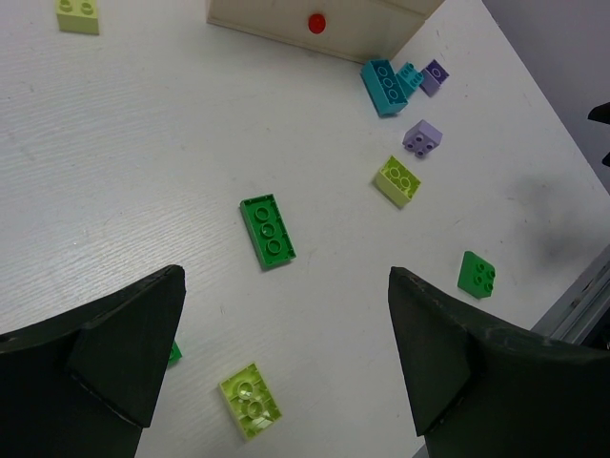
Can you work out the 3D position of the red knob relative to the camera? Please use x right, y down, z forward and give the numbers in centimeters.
(2.1, -22.8, 39.8)

